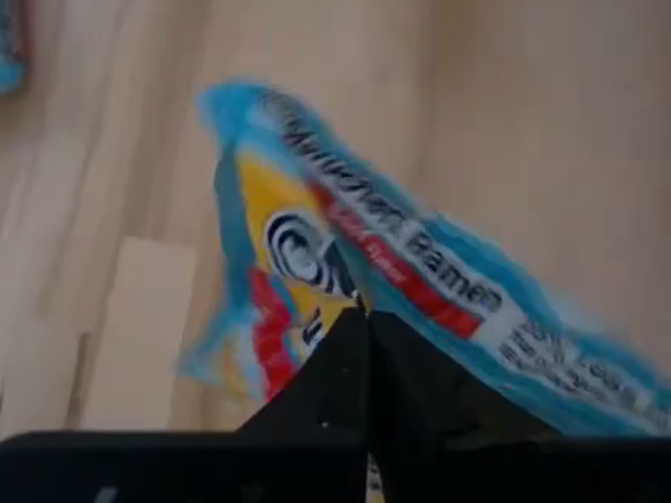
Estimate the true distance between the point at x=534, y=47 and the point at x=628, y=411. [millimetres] 165
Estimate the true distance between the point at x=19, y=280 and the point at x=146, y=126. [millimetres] 101
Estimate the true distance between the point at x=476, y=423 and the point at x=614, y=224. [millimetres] 198
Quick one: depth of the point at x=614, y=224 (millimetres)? 226
